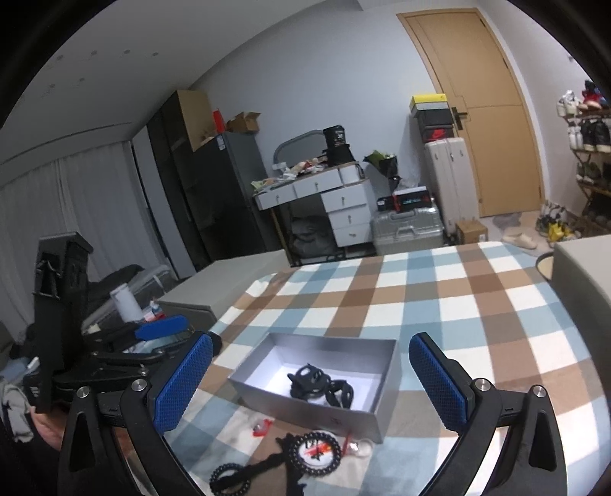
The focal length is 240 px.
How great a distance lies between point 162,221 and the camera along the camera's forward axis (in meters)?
2.670

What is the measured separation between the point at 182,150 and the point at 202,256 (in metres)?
1.316

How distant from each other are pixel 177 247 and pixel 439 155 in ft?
10.085

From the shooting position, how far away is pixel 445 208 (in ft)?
4.598

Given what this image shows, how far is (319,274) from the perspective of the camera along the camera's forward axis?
634 mm

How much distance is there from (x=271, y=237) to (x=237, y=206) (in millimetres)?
446

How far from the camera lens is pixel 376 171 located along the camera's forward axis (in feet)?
6.201

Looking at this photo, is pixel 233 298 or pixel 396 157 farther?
pixel 396 157

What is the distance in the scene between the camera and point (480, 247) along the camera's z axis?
18.20 inches

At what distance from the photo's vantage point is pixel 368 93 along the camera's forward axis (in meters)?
1.631

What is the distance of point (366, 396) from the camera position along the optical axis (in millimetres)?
240

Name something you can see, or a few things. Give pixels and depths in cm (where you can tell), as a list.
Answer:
- black beaded strand [229,475]
- shallow silver box [313,405]: 18.5 cm
- small red trinket [261,429]: 22.2 cm
- red charm [315,452]: 18.1 cm

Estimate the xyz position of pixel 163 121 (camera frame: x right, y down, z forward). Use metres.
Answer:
(-1.786, -1.725, 2.008)

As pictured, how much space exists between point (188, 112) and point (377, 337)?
2820mm

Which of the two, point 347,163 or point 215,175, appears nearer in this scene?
point 347,163

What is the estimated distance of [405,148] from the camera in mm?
1753

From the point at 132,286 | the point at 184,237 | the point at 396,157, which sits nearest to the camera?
the point at 132,286

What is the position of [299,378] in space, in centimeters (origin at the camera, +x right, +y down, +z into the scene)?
(-1.5, 13.3, 25.5)
